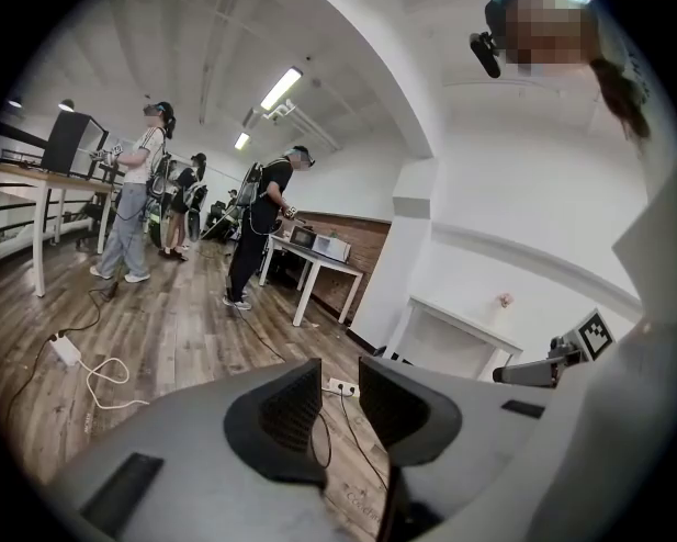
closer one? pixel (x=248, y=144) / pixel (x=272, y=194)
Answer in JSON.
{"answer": "pixel (x=272, y=194)"}
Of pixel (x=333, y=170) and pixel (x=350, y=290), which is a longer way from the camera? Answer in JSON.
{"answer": "pixel (x=333, y=170)"}
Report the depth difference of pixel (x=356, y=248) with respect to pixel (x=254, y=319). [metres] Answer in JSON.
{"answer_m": 0.87}
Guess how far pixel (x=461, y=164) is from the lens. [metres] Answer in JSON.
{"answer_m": 1.33}
